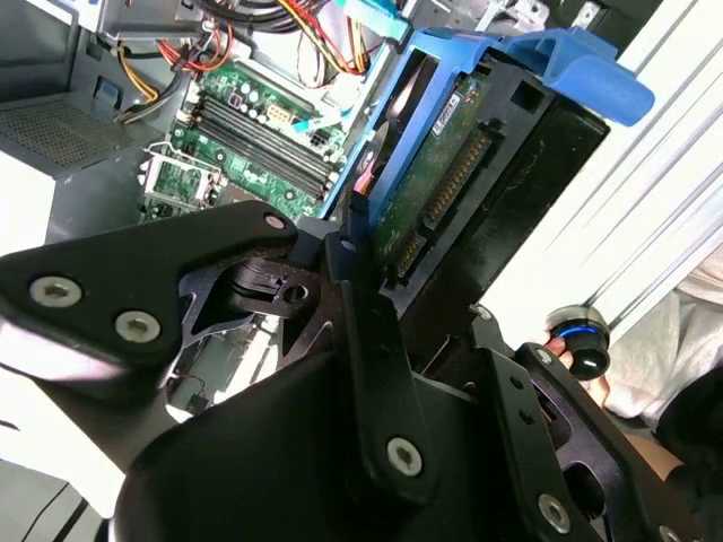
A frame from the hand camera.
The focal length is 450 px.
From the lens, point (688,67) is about 363 mm away.
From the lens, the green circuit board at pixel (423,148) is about 138 mm away.
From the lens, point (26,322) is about 61 mm away.
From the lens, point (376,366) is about 80 mm away.
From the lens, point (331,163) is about 412 mm away.
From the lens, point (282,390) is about 74 mm away.
